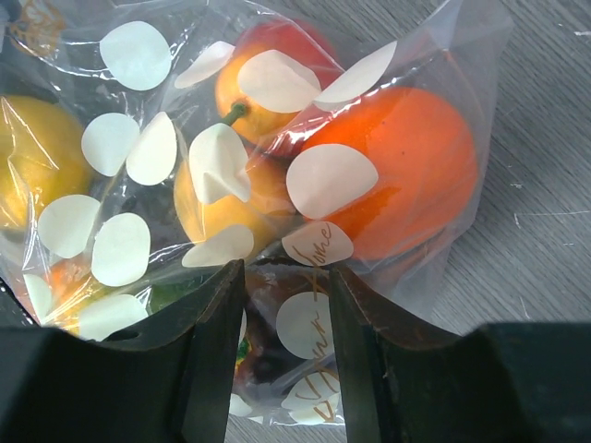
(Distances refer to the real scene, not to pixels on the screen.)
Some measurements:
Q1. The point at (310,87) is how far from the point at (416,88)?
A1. 1.3 inches

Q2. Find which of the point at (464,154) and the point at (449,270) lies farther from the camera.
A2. The point at (449,270)

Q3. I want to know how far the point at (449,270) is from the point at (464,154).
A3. 3.8 inches

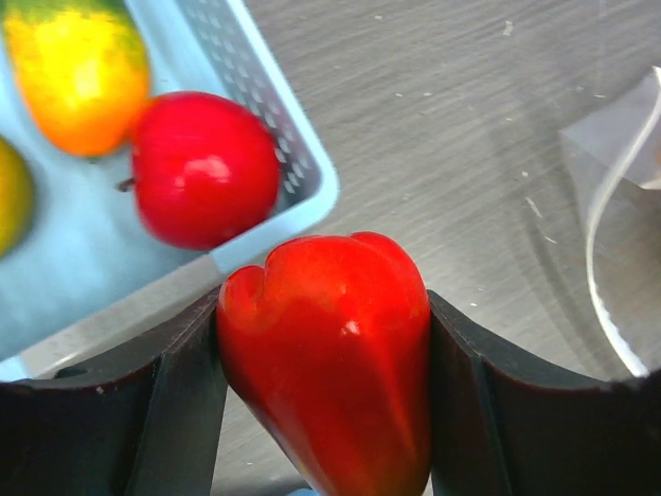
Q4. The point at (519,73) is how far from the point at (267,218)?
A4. 9.0 inches

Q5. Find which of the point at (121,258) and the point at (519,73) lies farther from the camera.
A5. The point at (519,73)

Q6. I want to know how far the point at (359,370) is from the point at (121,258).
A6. 7.7 inches

